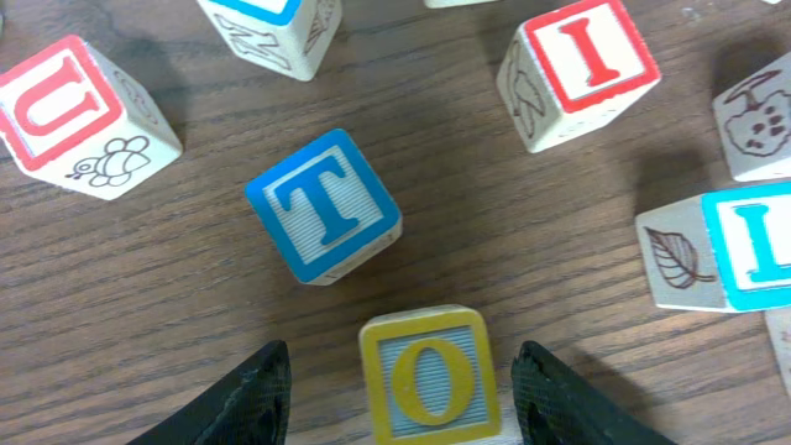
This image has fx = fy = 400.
Sweeping the block seen at column 89, row 136 away from the pale wooden cube seen at column 577, row 69 means moving it which way in the image, right or left? -> Left
For someone facing the lens head-on, which arm, left or right, could reach the pale wooden cube seen at column 577, row 69 without crossing their body? -> Left
